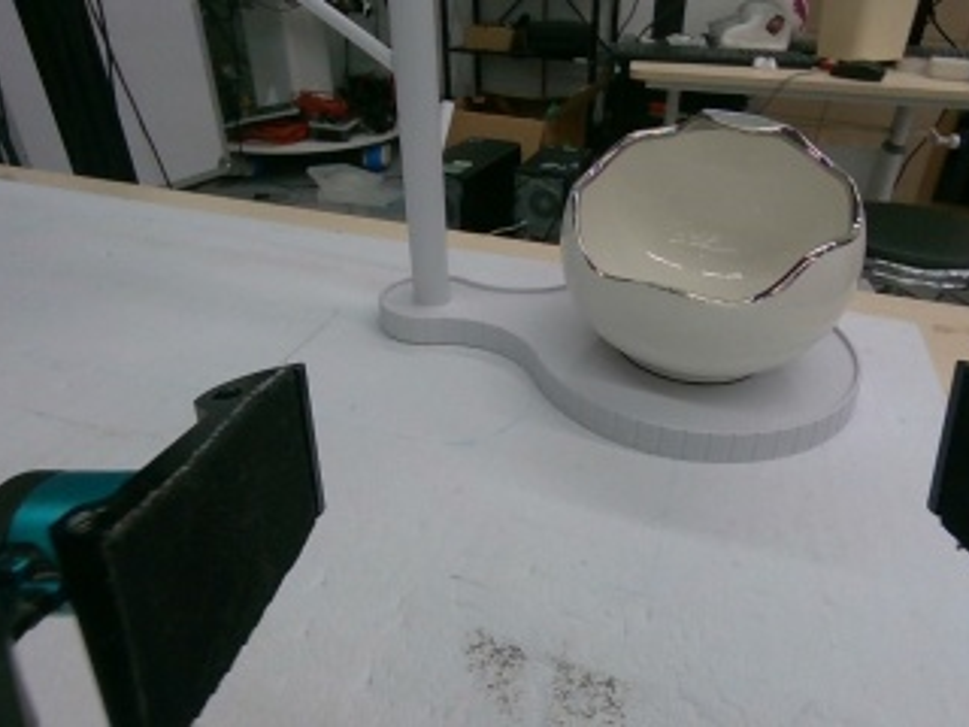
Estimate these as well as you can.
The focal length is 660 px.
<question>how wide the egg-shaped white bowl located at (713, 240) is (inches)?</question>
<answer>5.0in</answer>
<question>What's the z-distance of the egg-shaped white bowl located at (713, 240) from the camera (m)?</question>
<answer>0.328m</answer>
